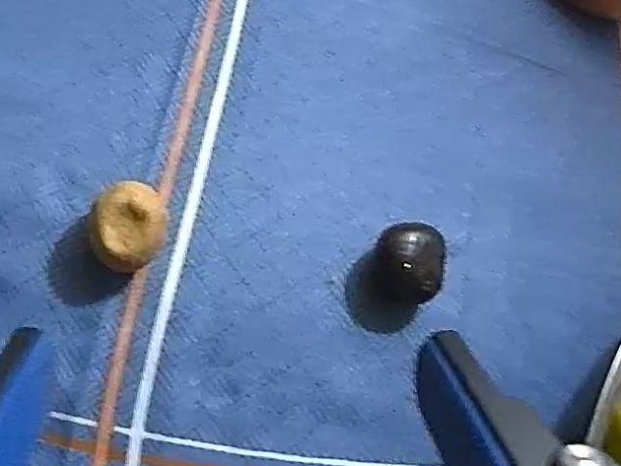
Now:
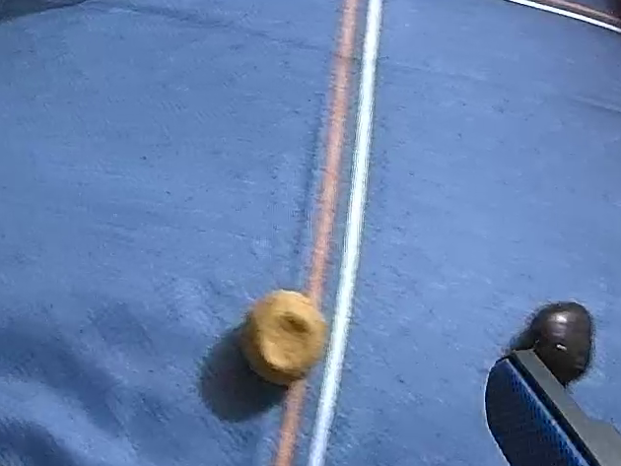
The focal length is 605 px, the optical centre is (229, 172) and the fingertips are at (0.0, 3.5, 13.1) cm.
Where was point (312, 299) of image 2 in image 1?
[160, 193]
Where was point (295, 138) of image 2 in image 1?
[164, 40]
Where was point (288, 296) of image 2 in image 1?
[134, 185]
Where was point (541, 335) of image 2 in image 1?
[389, 252]
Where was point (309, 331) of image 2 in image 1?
[148, 220]
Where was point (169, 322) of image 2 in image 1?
[23, 206]
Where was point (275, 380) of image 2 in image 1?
[114, 267]
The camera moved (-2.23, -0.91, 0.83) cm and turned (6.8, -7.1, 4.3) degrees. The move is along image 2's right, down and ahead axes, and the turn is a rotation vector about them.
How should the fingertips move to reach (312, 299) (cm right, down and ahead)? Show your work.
In image 1: (160, 193)
Lens distortion: small
Corrected for the turn = (160, 193) rotated by (-6.8, 7.1, -4.3) degrees = (239, 268)
Disparity in x = 239 - 312 = -73 px
Pixels from centre = 239 - 229 = 10 px
Depth = (focal length * move right - pixels from centre * move ahead) / disparity = (605 * (-2.23) - 10 * 0.83) / (-73) = (-1349.15 - 8.3) / (-73) = -1357.45 / (-73) = 18.6 cm
Right of the camera = (x - centre x) * depth / focal length = (312 - 229) * 18.6 / 605 = 2.6 cm
Down from the camera = (y - centre y) * depth / focal length = (299 - 172) * 18.6 / 605 = 3.9 cm
Offset = (right, down, depth) - fingertips = (2.6, 3.9, 18.6) - (0.0, 3.5, 13.1) = (2.6, 0.4, 5.5) cm
Would closing now pinch that exact spot? no
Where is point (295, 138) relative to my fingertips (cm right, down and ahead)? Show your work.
In image 1: (164, 40)
Lens distortion: small
Corrected for the turn = (164, 40) rotated by (-6.8, 7.1, -4.3) degrees = (233, 117)
Disparity in x = 233 - 295 = -62 px
Pixels from centre = 233 - 229 = 4 px
Depth = (focal length * move right - pixels from centre * move ahead) / disparity = (605 * (-2.23) - 4 * 0.83) / (-62) = (-1349.15 - 3.32) / (-62) = -1352.47 / (-62) = 21.8 cm
Right of the camera = (x - centre x) * depth / focal length = (295 - 229) * 21.8 / 605 = 2.4 cm
Down from the camera = (y - centre y) * depth / focal length = (138 - 172) * 21.8 / 605 = -1.2 cm
Offset = (right, down, depth) - fingertips = (2.4, -1.2, 21.8) - (0.0, 3.5, 13.1) = (2.4, -4.7, 8.7) cm
Would closing now pinch that exact spot? no
